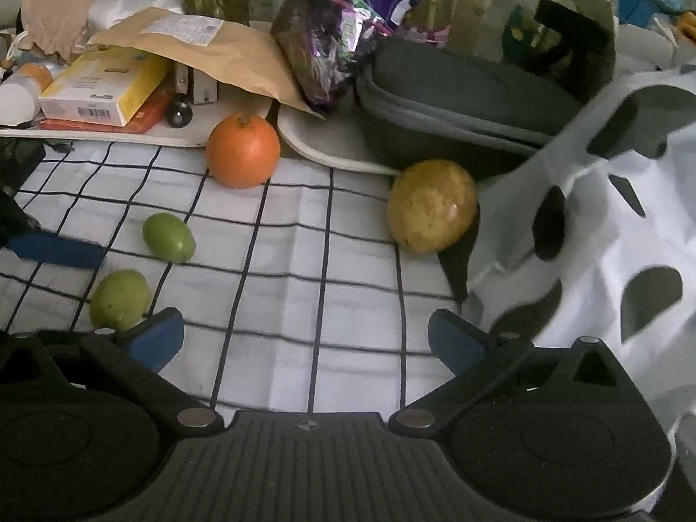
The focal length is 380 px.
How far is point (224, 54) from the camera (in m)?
0.271
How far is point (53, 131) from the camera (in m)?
0.273
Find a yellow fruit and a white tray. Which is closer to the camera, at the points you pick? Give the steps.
Yellow fruit: pixel (432, 205), depth ~ 20.9 cm
White tray: pixel (236, 99), depth ~ 33.3 cm
Depths: 20.9 < 33.3
Closer to the camera: yellow fruit
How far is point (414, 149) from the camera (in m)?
0.238
